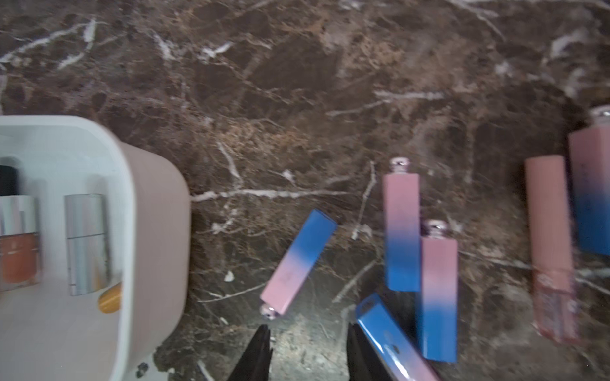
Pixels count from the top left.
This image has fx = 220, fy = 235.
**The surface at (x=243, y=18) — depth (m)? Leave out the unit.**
0.187

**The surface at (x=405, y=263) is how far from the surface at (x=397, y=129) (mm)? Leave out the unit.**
87

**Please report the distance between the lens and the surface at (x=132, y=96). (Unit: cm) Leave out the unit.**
20.2

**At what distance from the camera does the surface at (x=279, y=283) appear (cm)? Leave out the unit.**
15.3

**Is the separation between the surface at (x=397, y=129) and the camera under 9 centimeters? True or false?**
false

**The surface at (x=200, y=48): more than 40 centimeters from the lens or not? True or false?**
false

